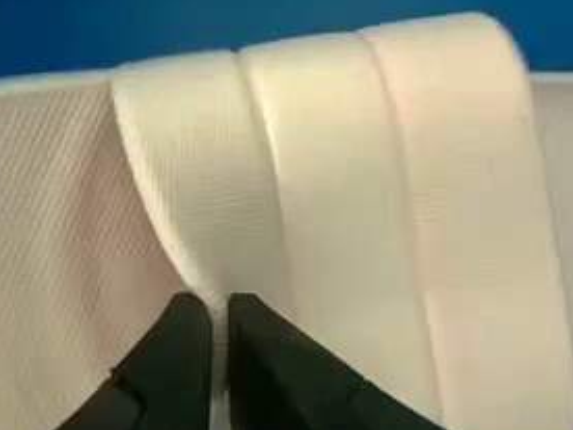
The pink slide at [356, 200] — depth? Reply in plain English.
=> Looking through the camera, the pink slide at [356, 200] is about 0.124 metres away.
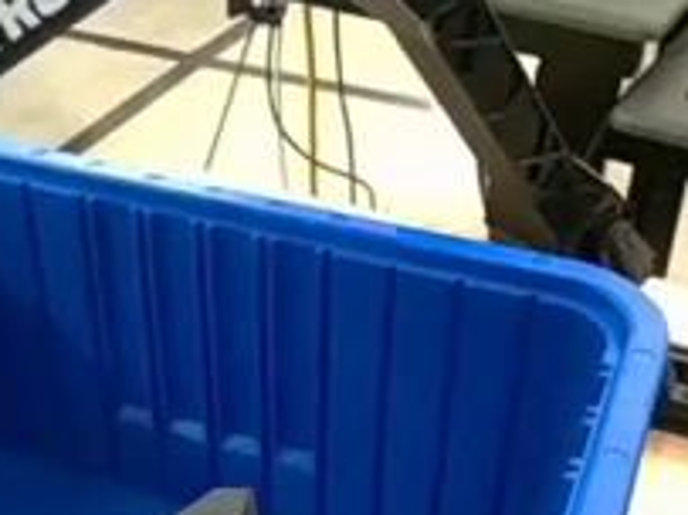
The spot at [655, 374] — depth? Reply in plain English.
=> Looking through the camera, the spot at [655, 374] is about 0.422 metres away.
